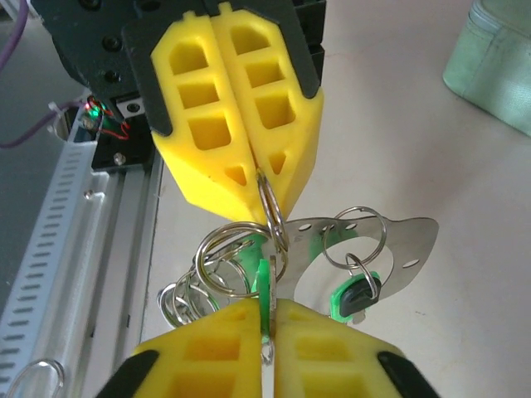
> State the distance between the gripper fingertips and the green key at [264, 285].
1.2 cm
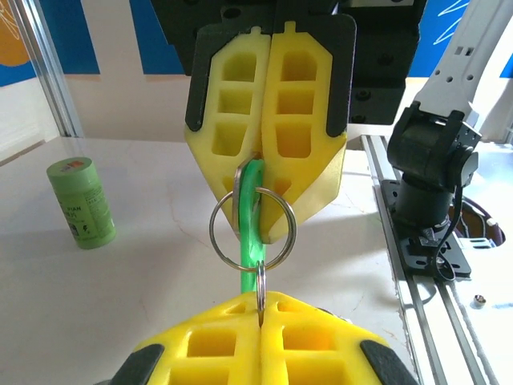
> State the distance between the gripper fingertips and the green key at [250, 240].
2.1 cm
